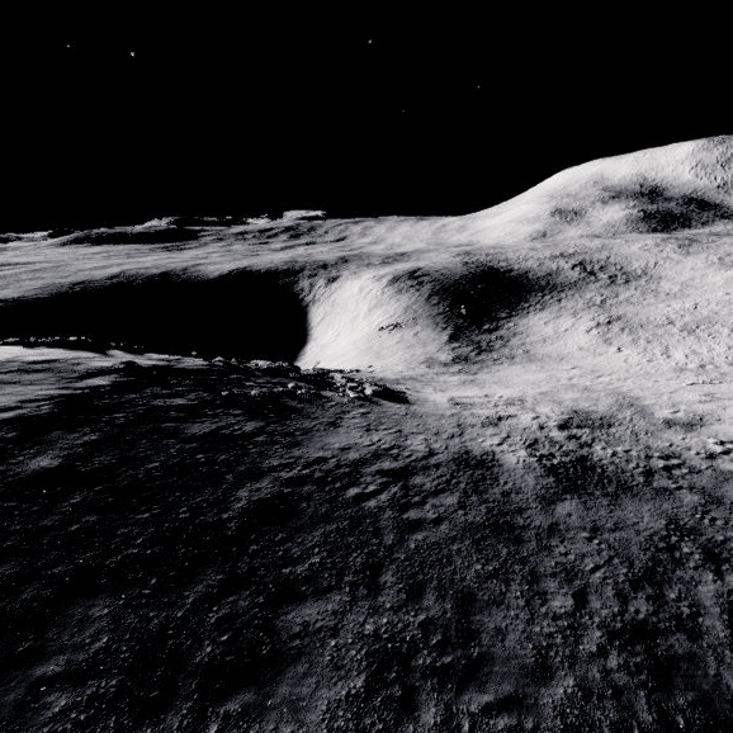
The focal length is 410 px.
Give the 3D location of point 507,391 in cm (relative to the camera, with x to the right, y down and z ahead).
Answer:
(1139, 198, 3305)

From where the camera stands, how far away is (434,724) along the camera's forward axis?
7118mm

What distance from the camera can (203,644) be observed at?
7732 millimetres

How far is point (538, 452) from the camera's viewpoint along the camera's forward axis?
1783 cm

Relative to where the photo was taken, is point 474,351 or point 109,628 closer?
point 109,628

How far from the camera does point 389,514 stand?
1207 centimetres

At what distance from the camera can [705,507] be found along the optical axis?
1441 cm

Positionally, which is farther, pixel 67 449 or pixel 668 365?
pixel 668 365

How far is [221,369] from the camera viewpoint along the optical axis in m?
23.1

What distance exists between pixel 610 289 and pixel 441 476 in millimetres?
70871

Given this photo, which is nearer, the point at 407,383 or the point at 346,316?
the point at 407,383

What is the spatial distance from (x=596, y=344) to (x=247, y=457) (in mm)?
50634

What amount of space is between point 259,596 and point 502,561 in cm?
631

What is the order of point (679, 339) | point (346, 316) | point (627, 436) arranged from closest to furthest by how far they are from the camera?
point (627, 436)
point (679, 339)
point (346, 316)

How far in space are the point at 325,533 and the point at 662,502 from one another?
39.5 feet

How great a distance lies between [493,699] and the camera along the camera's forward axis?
7661mm

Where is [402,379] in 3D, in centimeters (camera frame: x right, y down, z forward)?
(316, 116, 3599)

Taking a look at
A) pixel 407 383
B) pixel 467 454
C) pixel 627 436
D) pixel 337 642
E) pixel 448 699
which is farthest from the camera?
pixel 407 383

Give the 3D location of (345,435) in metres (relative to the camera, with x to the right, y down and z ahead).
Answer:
(-0.88, 2.85, 16.85)

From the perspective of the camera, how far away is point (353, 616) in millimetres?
8762

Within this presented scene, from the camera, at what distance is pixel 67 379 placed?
17300mm

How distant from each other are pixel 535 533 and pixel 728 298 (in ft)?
213

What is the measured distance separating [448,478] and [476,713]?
7564mm
